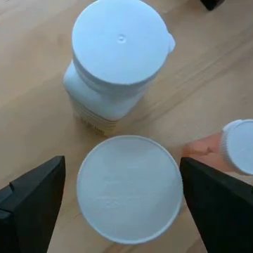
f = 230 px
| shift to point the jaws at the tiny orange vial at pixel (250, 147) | Right: 2.2 inches and up: 0.5 inches. |
